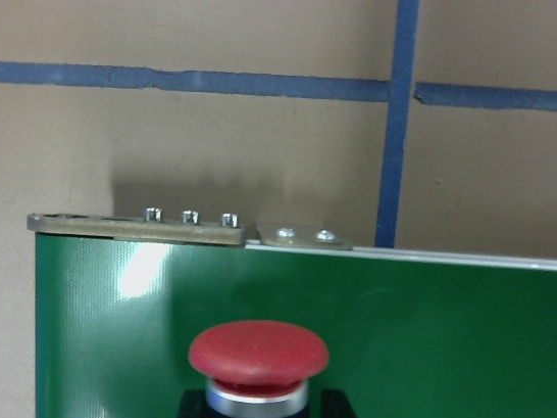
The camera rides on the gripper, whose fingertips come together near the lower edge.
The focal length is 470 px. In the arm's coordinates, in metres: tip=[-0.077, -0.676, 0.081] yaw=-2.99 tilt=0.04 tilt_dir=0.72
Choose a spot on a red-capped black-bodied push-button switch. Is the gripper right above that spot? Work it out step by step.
Red-capped black-bodied push-button switch: at (259, 354)
Going straight down, the gripper lands at: (269, 416)
Gap right in the image: about -0.004 m
Gap up in the image: about 0.028 m
Image right, in the arm's axes = (cos(yaw), sin(yaw)) = (cos(-2.99), sin(-2.99)) = (-0.989, -0.151)
Image up, in the arm's axes = (-sin(yaw), cos(yaw)) = (0.151, -0.989)
Move = gap right * image right + gap up * image up = -0.004 * (-0.989, -0.151) + 0.028 * (0.151, -0.989) = (0.008, -0.027) m
New position = tip + move = (-0.077, -0.676) + (0.008, -0.027) = (-0.069, -0.703) m
Distance to move = sqrt(0.008^2 + (-0.027)^2) = 0.028 m
Lined up (within 0.02 m)? 0.028 >= 0.02, so no
